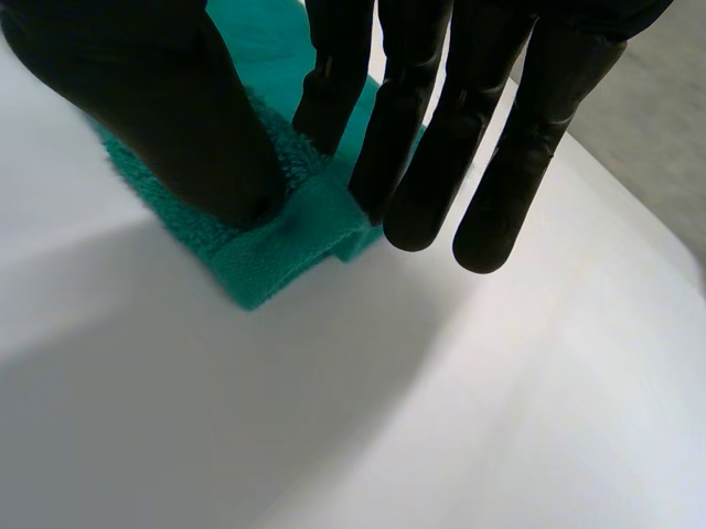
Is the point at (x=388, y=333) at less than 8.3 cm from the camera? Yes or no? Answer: no
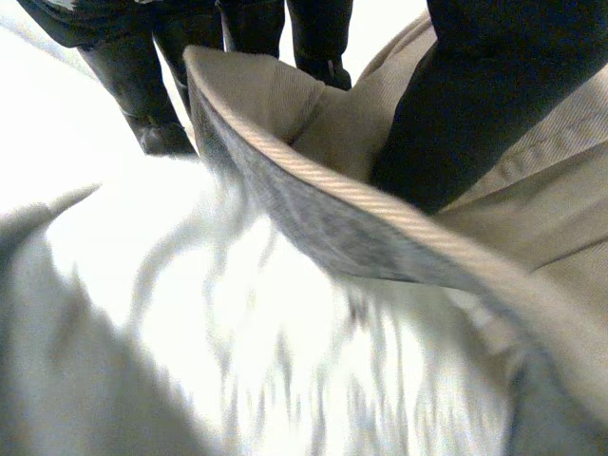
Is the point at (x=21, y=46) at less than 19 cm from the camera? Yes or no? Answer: no
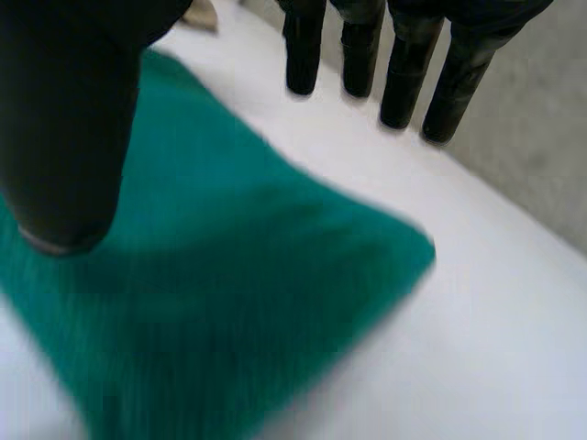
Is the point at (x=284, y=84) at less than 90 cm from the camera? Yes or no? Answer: yes
